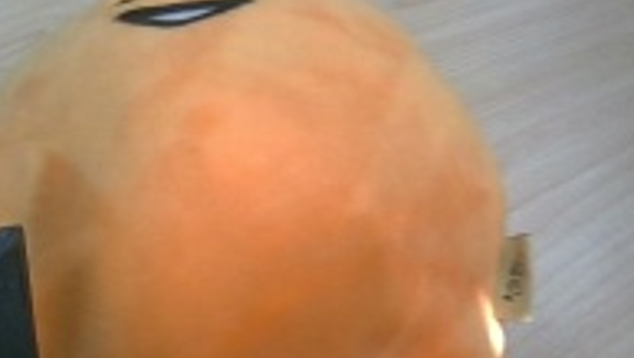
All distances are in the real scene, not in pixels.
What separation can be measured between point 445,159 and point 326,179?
31mm

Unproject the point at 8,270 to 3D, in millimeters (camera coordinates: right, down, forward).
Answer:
(-35, 11, 80)

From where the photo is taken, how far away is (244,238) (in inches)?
4.30

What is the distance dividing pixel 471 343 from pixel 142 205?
0.208 ft

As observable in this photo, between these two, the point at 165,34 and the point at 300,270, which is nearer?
the point at 300,270

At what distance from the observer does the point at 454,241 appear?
0.436 ft

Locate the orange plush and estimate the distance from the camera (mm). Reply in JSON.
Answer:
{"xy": [238, 287], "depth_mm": 107}

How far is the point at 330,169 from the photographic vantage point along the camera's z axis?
0.385 ft

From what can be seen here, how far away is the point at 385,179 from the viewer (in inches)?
4.84

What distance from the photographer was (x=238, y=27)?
0.444ft

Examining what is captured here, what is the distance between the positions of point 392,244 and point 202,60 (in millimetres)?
46

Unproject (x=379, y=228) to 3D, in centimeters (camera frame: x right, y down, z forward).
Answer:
(1.0, 0.8, 11.8)

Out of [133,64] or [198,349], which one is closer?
[198,349]

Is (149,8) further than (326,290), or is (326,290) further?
(149,8)

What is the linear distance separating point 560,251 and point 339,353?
125 millimetres

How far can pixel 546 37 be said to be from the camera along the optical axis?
278 mm

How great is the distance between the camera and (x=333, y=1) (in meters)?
0.150

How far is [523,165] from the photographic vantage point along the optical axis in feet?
0.784
